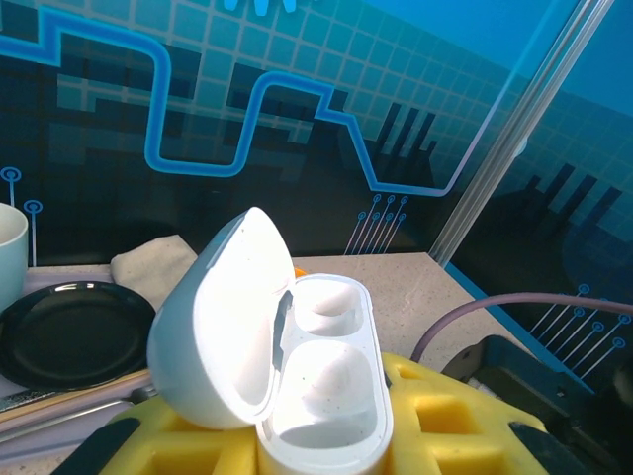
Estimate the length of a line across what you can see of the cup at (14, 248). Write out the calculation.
Physical size ≈ 9.8 cm
Endpoints: (14, 208), (14, 301)
Apparent size = 301 - 208 = 93 px
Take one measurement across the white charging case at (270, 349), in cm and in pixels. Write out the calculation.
Physical size ≈ 3.9 cm
Endpoints: (180, 282), (390, 438)
Apparent size = √((390 - 180)² + (438 - 282)²) = 262 px
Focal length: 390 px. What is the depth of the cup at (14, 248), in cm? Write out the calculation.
Distance from the camera = focal length · physical size / apparent size = 390 · 9.8 / 93 = 41.1 cm
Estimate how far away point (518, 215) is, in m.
0.78
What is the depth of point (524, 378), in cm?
21.9
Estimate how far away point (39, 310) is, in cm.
39.8
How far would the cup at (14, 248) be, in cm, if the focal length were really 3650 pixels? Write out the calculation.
Distance from the camera = focal length · physical size / apparent size = 3650 · 9.8 / 93 = 384.6 cm
